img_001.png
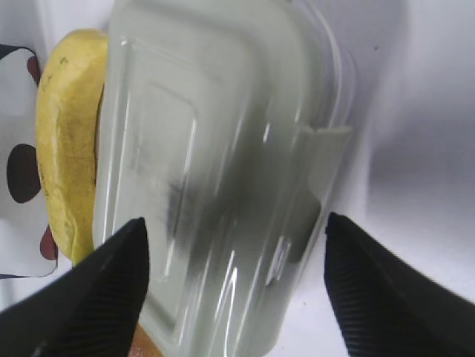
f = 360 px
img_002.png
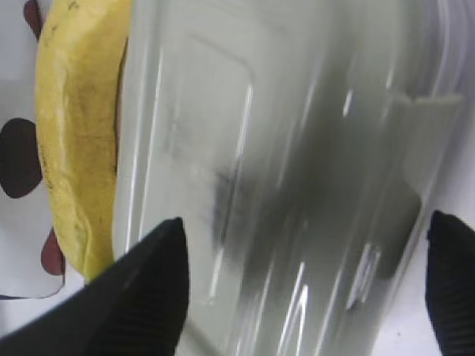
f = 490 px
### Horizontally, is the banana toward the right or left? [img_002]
left

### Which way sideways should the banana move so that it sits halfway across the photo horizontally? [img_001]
right

